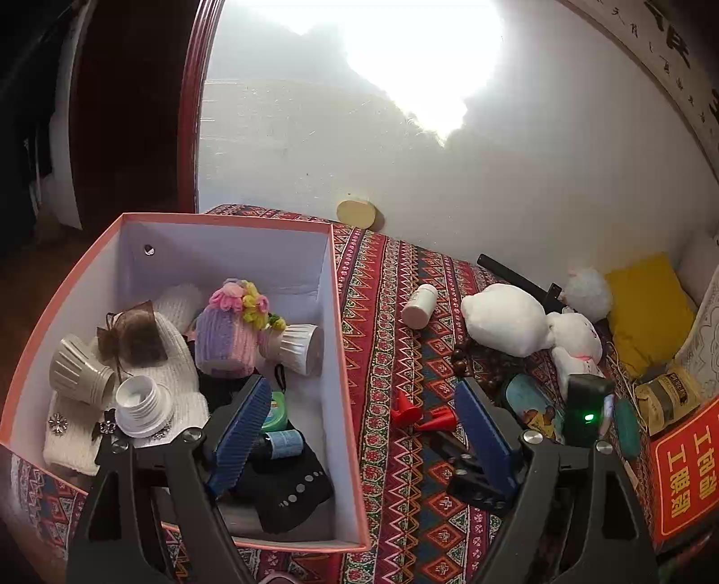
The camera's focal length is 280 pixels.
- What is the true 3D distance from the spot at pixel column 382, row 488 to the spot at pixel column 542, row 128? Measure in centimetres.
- 75.6 cm
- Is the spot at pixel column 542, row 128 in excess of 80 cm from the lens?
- No
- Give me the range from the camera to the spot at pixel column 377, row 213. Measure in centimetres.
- 67.5 cm
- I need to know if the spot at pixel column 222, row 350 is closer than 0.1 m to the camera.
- No
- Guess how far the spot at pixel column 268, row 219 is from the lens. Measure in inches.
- 12.3 in
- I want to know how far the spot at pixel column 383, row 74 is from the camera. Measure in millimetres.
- 453 mm
